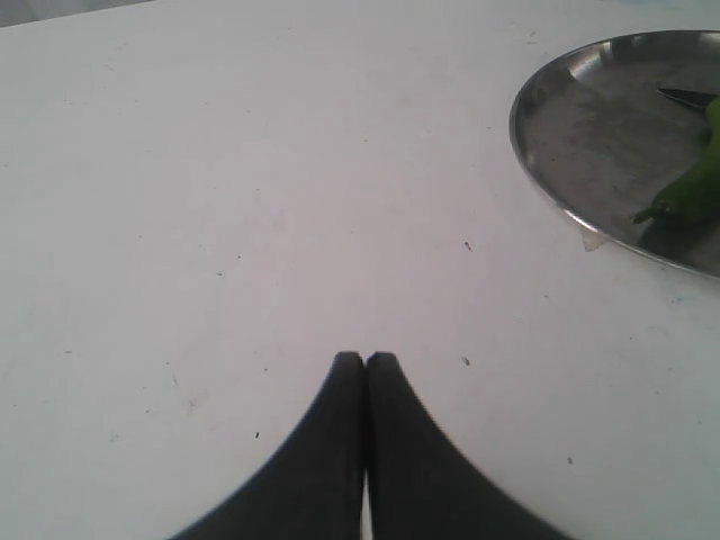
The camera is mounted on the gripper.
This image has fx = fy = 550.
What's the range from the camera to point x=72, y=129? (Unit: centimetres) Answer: Around 43.4 cm.
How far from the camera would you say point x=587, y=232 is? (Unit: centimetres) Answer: About 29.4 cm from the camera.
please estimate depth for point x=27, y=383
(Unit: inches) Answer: 10.0 in or so.
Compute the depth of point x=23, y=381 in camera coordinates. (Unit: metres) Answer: Its depth is about 0.256 m.
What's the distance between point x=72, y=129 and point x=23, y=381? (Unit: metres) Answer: I get 0.244 m.
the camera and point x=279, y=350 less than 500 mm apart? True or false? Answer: True
